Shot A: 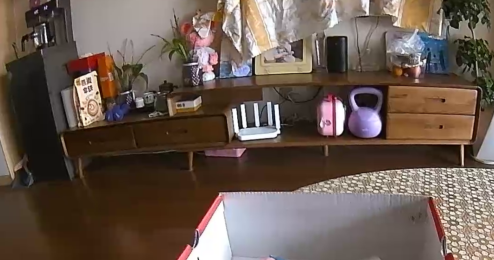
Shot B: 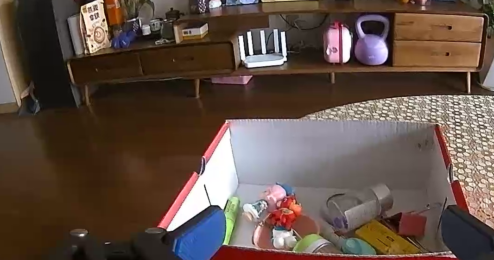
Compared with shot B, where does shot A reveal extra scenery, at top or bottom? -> Top.
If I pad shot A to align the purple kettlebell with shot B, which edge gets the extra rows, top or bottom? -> Bottom.
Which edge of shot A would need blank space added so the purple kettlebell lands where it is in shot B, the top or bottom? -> Bottom.
